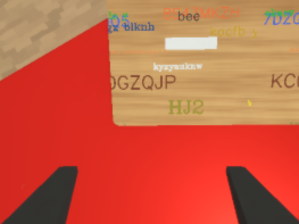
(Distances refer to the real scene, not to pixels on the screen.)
Input: How far does the spot at (298, 182) sit from the spot at (174, 127)?
Output: Approximately 17.6 centimeters.
Input: How far does the spot at (237, 158) sit from the spot at (54, 18)?
Output: Approximately 104.2 centimeters.
Input: How far does the spot at (272, 94) sit from the spot at (259, 64)?
Output: Approximately 4.0 centimeters.
Input: Work out how far the spot at (259, 64) is from the camera's viewpoint.
Output: Approximately 31.3 centimeters.
Input: How much distance separates the camera from the spot at (298, 182)?
Output: Approximately 35.3 centimeters.
Input: What's the range from the camera to the spot at (237, 158)?
Output: Approximately 34.7 centimeters.
Input: Estimate how far from the lens the spot at (191, 11) is.
Output: Approximately 30.1 centimeters.
Input: How far does the spot at (54, 18) lie from the point of view of this shot?
Output: Approximately 114.3 centimeters.
